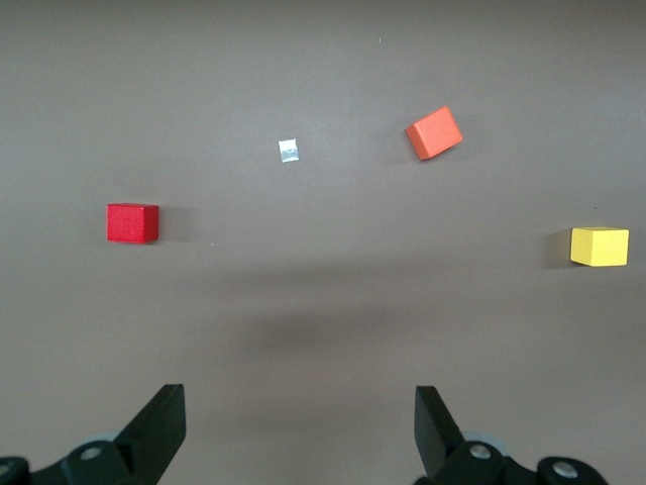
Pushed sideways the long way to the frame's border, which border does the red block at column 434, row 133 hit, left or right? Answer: left
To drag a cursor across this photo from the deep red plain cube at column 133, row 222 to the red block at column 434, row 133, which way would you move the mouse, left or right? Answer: right
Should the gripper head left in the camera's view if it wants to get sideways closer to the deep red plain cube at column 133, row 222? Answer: yes
